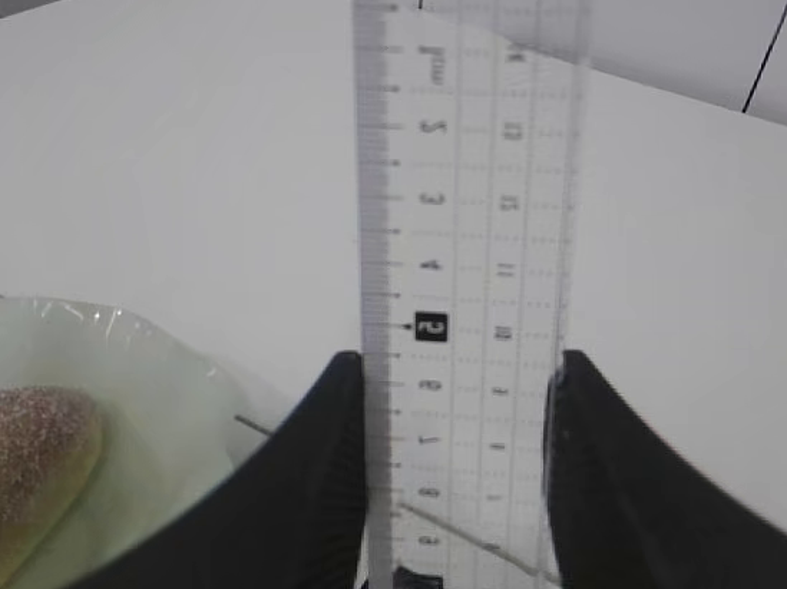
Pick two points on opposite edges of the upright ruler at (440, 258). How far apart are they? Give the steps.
True span ≈ 3.1 cm
Edge pixels: (361, 258), (568, 258)
Apparent span = 568 − 361 = 207 px
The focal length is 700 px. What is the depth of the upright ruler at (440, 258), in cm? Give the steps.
Depth = focal length × true span ÷ apparent span = 700 × 3.1 ÷ 207 = 10.5 cm
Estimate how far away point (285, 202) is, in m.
0.52
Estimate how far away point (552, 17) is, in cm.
9.2
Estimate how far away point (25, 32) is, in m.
0.70
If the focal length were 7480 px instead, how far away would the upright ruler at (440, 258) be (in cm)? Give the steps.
Depth = focal length × true span ÷ apparent span = 7480 × 3.1 ÷ 207 = 112.0 cm
